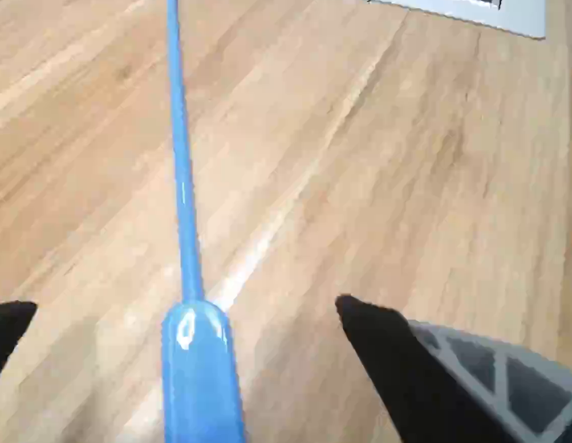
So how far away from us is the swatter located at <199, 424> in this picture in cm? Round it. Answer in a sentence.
Its depth is about 13 cm.

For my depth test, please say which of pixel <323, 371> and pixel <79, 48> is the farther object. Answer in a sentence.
The more distant is pixel <79, 48>.

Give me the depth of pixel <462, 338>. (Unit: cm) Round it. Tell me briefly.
Roughly 9 cm.

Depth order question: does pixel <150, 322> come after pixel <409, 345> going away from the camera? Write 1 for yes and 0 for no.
1

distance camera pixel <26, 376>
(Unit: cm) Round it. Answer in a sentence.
That's 14 cm.

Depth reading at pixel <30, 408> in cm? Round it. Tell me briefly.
Around 13 cm.

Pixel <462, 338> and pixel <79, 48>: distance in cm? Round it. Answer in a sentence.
It's about 27 cm.

